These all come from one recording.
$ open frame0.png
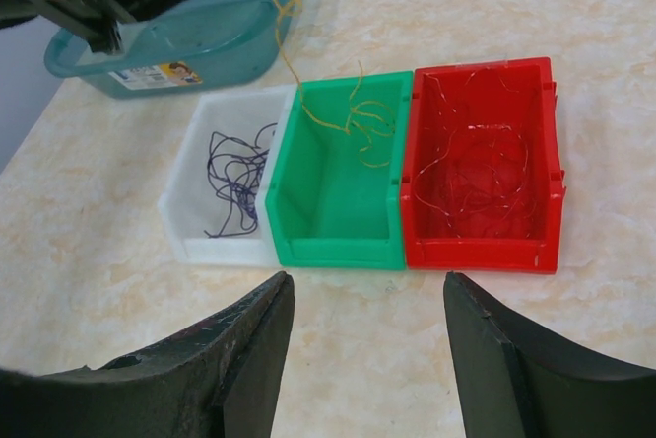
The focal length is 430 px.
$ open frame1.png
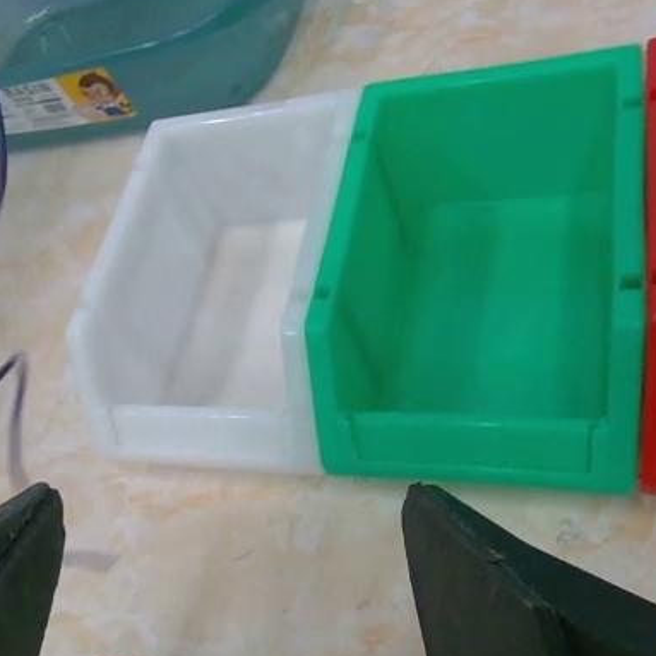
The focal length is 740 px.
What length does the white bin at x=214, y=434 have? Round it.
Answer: 0.18 metres
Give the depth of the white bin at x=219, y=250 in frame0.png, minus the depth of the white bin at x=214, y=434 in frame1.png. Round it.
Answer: 0.08 metres
